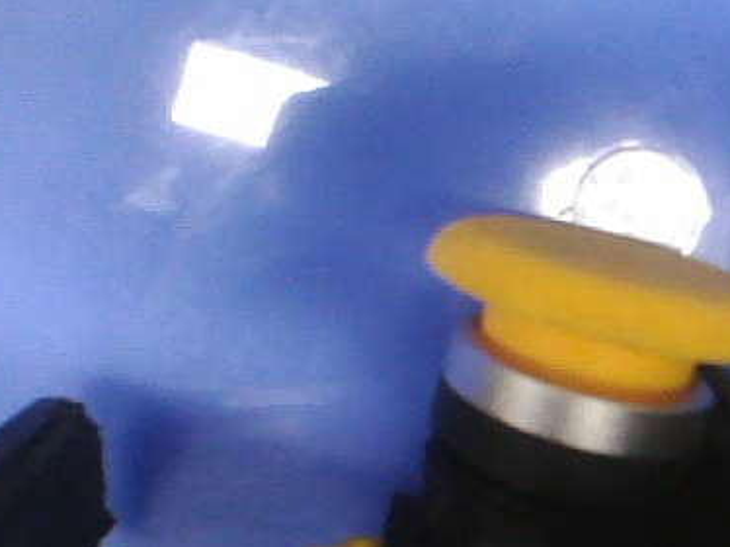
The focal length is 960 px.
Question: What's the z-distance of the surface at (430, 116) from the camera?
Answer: Somewhere near 11.4cm.

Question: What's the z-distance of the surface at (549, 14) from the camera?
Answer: Somewhere near 11.1cm.

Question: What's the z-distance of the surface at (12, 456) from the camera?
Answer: Somewhere near 9.7cm.

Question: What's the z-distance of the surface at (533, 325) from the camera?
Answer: Somewhere near 9.8cm.

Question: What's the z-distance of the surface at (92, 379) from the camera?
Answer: Somewhere near 12.3cm.

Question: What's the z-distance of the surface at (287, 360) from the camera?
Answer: Somewhere near 12.0cm.

